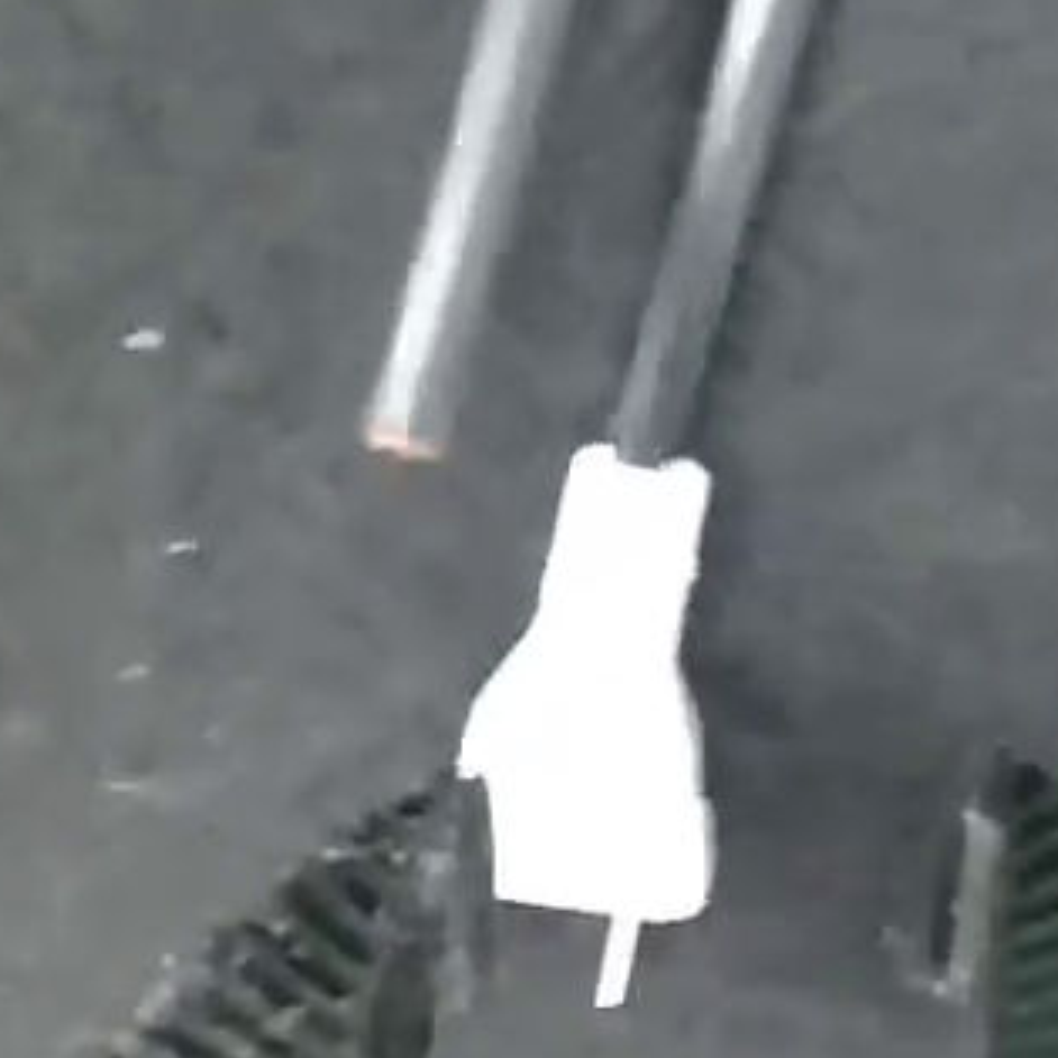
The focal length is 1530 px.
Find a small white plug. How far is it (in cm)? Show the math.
Pixel: (601, 702)
Edge pixels: (582, 450), (587, 911)
Span in the image = sqrt((587 - 582)^2 + (911 - 450)^2) = 461 px
Real span: about 3.8 cm
Depth = focal length * real span / span in the image = 1530 * 3.8 / 461 = 12.6 cm
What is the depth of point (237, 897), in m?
0.149
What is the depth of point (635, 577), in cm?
12.2
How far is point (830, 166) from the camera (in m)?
0.109
